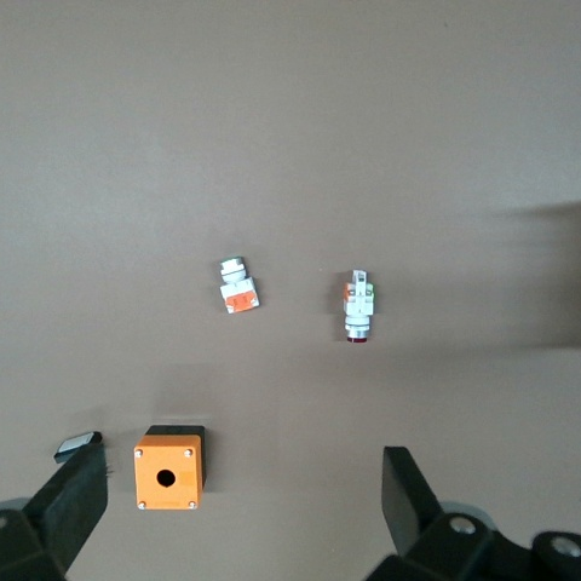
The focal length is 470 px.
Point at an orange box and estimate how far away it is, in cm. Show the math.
Location: (171, 450)
Edge pixels: (170, 426), (170, 508)
Size in pixels = 508 - 426 = 82 px
Actual size: about 9.4 cm
Depth = focal length * actual size / size in pixels = 470 * 9.4 / 82 = 53.9 cm
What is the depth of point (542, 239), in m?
0.56
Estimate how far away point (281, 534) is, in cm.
61.1
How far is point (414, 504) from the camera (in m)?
0.12
